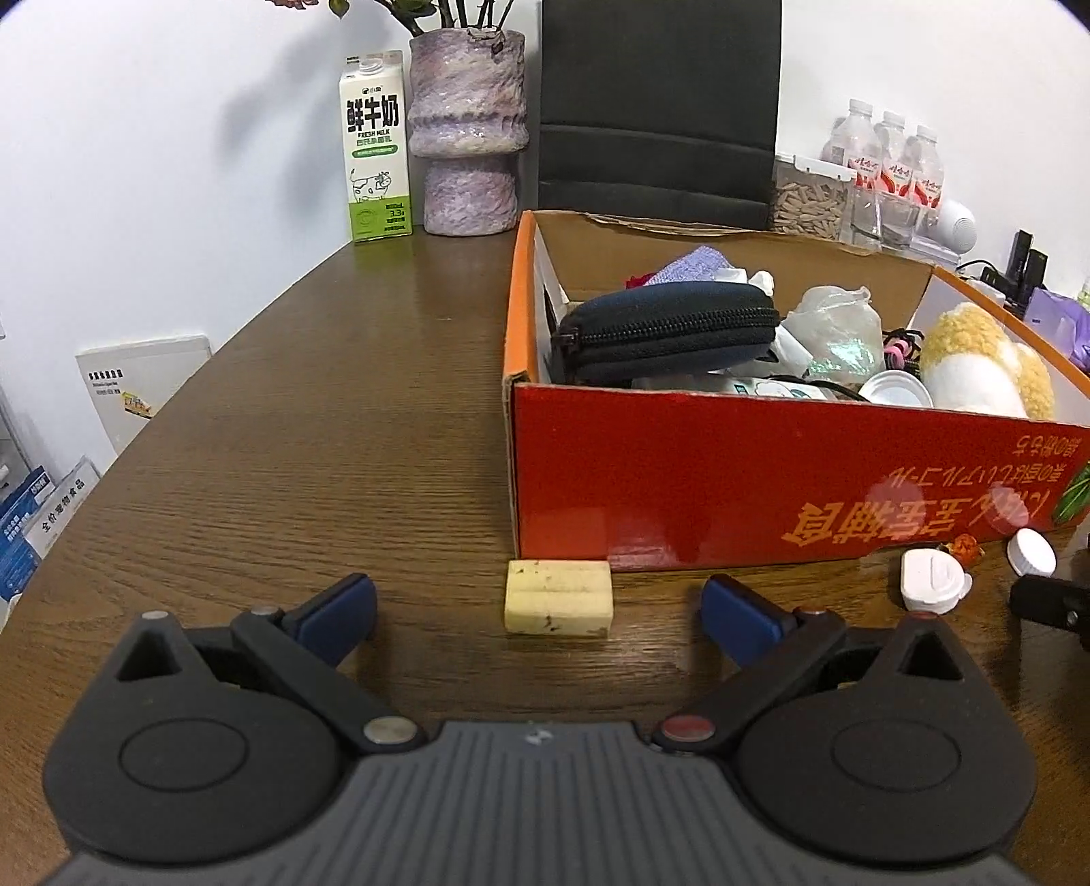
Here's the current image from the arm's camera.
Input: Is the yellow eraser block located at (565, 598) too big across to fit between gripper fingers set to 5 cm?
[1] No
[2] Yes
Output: 1
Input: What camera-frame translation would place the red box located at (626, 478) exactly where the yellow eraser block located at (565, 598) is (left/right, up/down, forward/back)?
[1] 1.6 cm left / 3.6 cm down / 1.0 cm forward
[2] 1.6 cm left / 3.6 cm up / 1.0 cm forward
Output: 1
